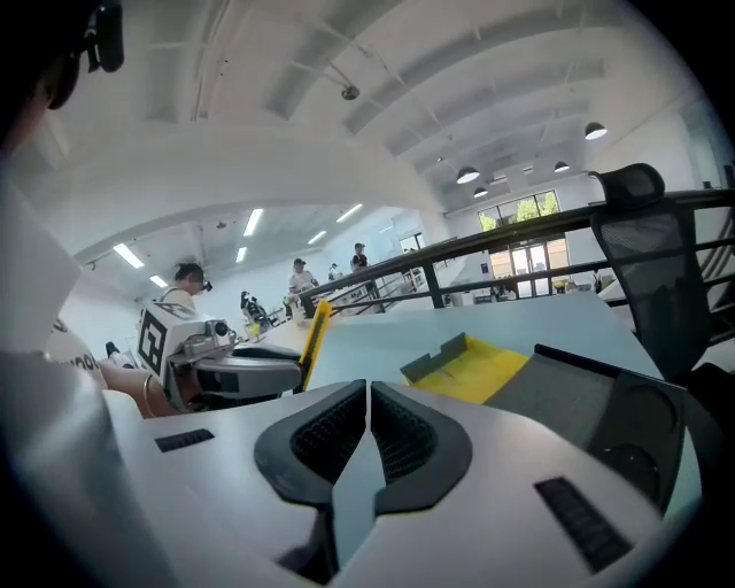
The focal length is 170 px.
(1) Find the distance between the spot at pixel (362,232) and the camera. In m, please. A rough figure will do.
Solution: 5.3 meters.
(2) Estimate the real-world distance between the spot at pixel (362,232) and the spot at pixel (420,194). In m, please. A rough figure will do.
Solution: 2.1 meters.
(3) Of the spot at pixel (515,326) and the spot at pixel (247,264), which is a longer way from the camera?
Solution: The spot at pixel (247,264).
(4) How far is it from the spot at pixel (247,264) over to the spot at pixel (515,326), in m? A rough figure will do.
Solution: 5.5 meters.
